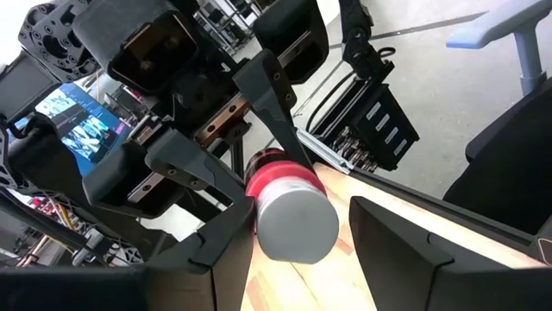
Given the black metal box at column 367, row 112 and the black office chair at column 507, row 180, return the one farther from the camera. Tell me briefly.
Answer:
The black metal box is more distant.
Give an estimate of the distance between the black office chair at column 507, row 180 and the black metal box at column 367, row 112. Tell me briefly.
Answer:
approx 27.9 cm
